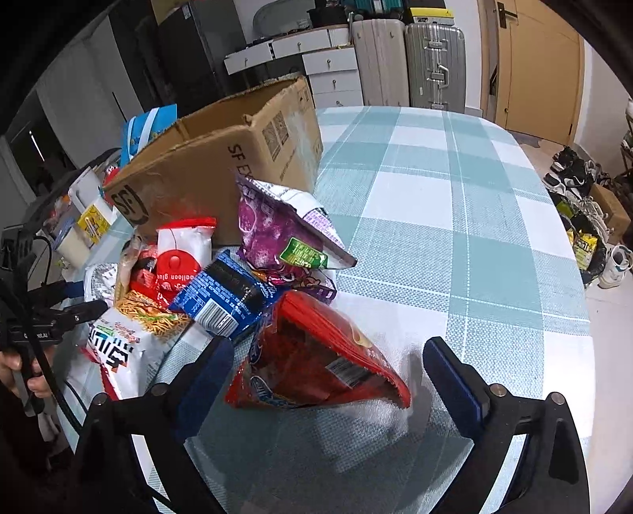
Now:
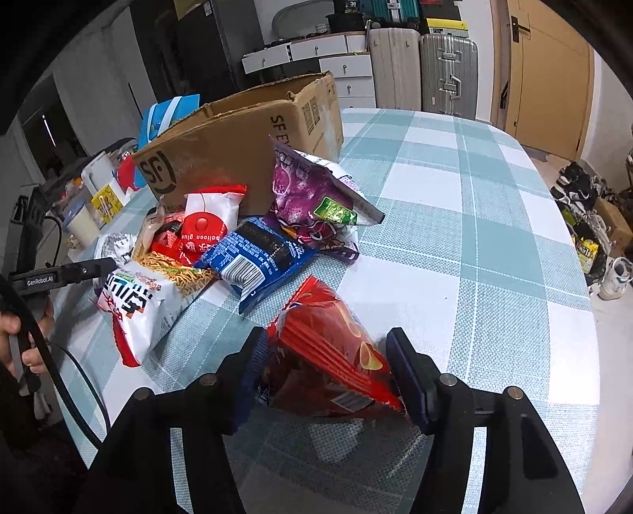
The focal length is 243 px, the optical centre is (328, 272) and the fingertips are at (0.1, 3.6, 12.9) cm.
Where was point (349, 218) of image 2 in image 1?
[318, 261]
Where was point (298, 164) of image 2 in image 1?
[263, 198]
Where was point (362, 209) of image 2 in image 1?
[333, 250]
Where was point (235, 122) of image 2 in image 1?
[194, 153]
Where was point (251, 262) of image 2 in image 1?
[222, 309]
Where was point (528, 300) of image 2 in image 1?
[523, 333]
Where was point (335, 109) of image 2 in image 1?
[310, 117]
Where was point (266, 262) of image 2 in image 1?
[237, 307]
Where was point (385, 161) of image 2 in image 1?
[368, 171]
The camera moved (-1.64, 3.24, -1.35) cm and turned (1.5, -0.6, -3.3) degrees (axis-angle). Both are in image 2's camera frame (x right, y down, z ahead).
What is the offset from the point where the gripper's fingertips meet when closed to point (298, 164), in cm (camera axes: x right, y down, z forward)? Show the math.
In image 1: (263, 198)
Lens distortion: too large to triangulate
Depth ≈ 16.1 cm
Right of the camera ≈ -2.1 cm
Down from the camera ≈ -7.7 cm
Offset = (right, down, depth) - fingertips = (-2.1, -7.7, 16.1) - (0.1, 3.6, 12.9) = (-2.2, -11.3, 3.2) cm
Would closing now pinch that exact spot? no
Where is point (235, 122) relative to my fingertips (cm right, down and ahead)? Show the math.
In image 1: (194, 153)
Lens distortion: too large to triangulate
Depth ≈ 15.6 cm
Right of the camera ≈ -7.3 cm
Down from the camera ≈ -11.9 cm
Offset = (right, down, depth) - fingertips = (-7.3, -11.9, 15.6) - (0.1, 3.6, 12.9) = (-7.4, -15.5, 2.7) cm
Would closing now pinch that exact spot? no
